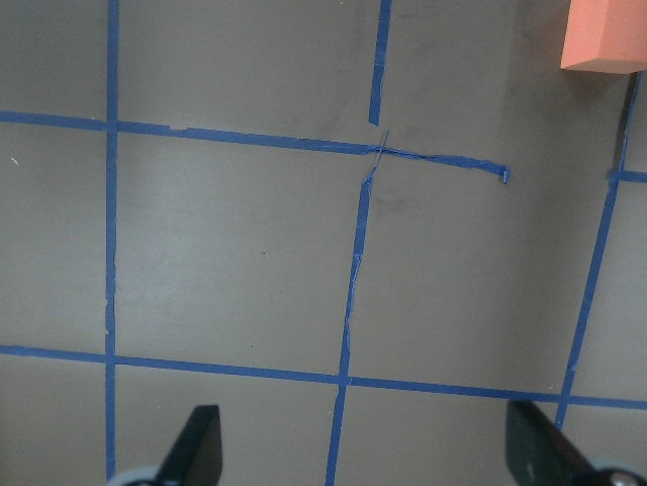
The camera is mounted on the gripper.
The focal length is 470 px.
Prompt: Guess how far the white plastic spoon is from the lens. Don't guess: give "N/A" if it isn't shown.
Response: N/A

